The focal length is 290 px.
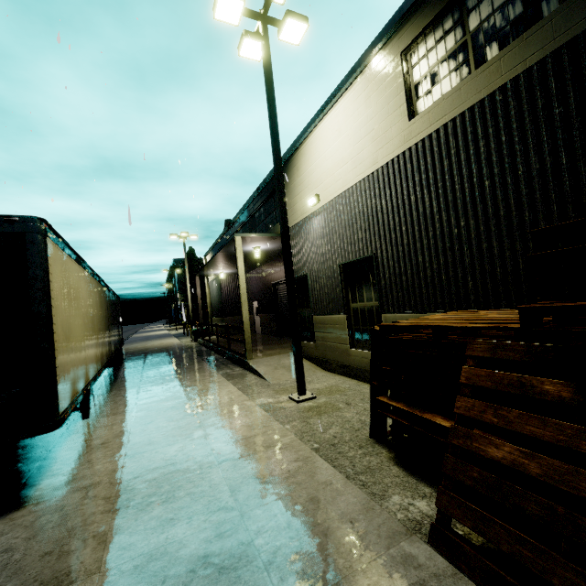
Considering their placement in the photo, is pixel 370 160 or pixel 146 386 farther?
pixel 146 386

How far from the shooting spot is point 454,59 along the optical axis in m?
5.30

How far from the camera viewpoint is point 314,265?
10062 mm

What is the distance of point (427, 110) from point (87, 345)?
8.54 meters

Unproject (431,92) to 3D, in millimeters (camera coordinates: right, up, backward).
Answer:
(2726, 3949, -5758)

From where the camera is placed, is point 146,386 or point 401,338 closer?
point 401,338

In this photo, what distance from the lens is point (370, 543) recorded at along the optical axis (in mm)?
2537

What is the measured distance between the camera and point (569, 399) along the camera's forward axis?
7.36 ft

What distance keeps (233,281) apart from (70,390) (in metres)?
19.6

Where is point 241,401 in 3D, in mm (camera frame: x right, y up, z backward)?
(-1212, -2542, -6863)

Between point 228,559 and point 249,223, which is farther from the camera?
point 249,223

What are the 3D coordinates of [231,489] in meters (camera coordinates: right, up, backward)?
(-0.74, -2.36, -3.52)

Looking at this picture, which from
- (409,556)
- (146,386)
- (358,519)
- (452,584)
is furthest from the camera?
(146,386)

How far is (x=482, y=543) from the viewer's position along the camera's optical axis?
269 cm

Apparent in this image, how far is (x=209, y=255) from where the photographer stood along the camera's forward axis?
89.6 feet

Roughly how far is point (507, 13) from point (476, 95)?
3.65ft

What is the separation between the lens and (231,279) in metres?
24.0

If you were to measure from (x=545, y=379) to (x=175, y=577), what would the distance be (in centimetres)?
346

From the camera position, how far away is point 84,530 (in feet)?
10.1

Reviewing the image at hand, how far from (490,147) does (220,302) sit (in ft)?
72.4

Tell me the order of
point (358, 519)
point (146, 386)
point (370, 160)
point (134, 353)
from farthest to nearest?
1. point (134, 353)
2. point (146, 386)
3. point (370, 160)
4. point (358, 519)

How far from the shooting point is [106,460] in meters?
4.62

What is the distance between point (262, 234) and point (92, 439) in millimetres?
8679
